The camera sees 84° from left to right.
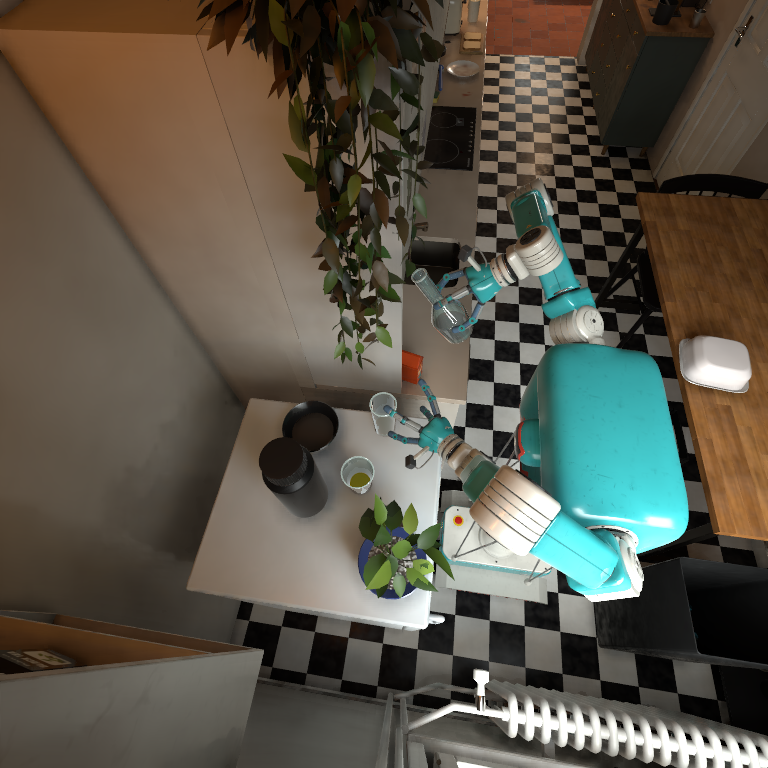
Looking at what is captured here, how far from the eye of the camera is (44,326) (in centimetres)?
83.2

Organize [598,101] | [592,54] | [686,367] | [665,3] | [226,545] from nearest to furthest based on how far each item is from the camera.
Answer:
[226,545] → [686,367] → [665,3] → [598,101] → [592,54]

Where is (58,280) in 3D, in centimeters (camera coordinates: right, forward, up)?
(-64.8, 85.1, 20.6)

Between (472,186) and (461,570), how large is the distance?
179.7 centimetres

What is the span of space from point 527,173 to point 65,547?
3.844 metres

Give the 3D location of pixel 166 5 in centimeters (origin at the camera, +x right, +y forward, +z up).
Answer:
(-35.5, 69.8, 61.8)

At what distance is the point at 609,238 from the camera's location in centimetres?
313.1

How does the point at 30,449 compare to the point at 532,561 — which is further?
the point at 532,561

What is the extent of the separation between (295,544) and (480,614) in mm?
1309

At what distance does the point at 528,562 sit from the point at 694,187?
6.661ft

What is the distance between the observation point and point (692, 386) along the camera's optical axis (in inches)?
56.33

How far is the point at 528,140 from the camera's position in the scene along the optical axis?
378.0 cm

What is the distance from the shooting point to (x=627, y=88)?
10.424 ft

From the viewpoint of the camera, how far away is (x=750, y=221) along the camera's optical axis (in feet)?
5.976

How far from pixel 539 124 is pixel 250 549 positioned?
435.3cm

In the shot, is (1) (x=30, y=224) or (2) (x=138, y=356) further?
(2) (x=138, y=356)

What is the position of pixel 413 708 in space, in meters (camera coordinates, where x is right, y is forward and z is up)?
(0.118, 1.712, -1.298)

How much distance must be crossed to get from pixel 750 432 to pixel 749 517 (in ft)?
0.932

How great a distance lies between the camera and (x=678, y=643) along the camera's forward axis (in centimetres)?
133.1

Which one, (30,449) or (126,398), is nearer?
(30,449)

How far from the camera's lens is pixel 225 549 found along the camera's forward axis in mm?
1016

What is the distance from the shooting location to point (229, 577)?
98.4cm

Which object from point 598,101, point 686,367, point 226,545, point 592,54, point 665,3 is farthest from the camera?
point 592,54
